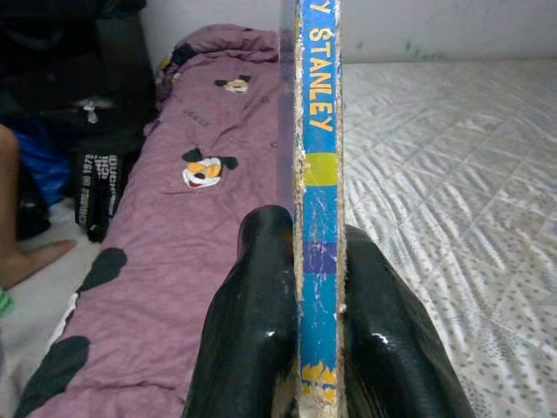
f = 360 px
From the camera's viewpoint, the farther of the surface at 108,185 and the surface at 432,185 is the surface at 108,185.
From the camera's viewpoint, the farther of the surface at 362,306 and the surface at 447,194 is the surface at 447,194.
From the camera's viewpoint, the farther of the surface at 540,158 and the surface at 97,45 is the surface at 97,45.
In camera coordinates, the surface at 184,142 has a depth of 34 inches.
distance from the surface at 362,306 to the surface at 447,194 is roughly 29 inches
